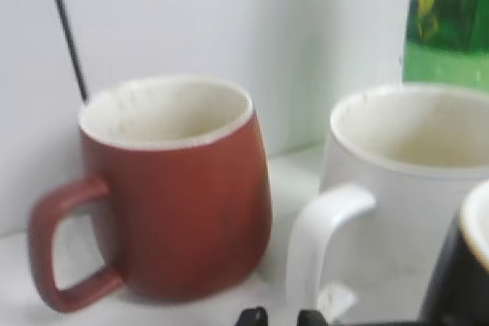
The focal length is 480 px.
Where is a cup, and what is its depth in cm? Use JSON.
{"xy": [177, 179], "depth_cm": 19.2}
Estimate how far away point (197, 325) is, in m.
0.220
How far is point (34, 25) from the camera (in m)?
0.241
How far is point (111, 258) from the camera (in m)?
0.225
